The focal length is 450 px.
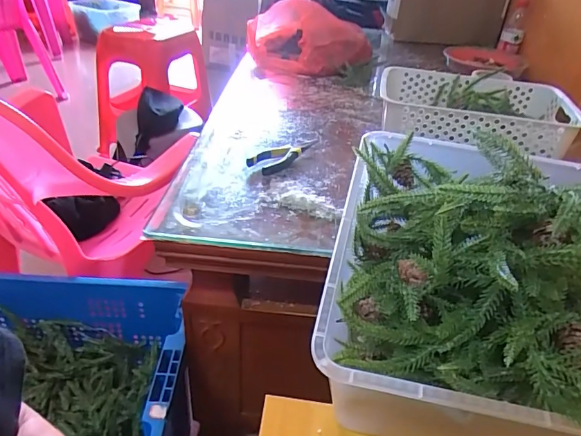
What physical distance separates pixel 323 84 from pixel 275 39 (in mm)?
330

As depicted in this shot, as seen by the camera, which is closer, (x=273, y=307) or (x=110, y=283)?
(x=273, y=307)

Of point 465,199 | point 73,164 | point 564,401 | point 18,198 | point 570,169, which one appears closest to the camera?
point 564,401

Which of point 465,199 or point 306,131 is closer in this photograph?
point 465,199

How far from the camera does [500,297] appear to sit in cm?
33.1

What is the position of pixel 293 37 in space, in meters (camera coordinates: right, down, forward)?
(0.010, -0.543, 1.342)

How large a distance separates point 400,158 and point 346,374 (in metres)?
0.245

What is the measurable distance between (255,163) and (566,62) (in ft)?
3.035

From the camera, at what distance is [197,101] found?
77.21 inches

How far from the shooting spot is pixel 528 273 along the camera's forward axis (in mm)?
317

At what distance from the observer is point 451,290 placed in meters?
0.357

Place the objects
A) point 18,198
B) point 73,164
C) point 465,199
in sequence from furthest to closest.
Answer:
point 18,198 → point 73,164 → point 465,199

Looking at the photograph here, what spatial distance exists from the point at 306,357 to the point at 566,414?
480mm

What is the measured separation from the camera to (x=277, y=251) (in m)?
0.573

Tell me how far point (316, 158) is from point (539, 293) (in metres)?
0.517

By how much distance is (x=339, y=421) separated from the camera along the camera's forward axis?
0.393 metres

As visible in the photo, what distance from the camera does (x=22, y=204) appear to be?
0.749 meters

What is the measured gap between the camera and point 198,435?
0.901 m

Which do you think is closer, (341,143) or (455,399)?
(455,399)

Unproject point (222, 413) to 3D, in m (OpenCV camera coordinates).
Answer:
(-0.127, 0.365, 0.833)

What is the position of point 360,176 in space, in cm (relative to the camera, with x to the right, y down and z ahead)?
(7.0, -4.2, 45.1)

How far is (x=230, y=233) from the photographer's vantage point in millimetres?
578

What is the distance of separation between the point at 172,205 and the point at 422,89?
55.5cm
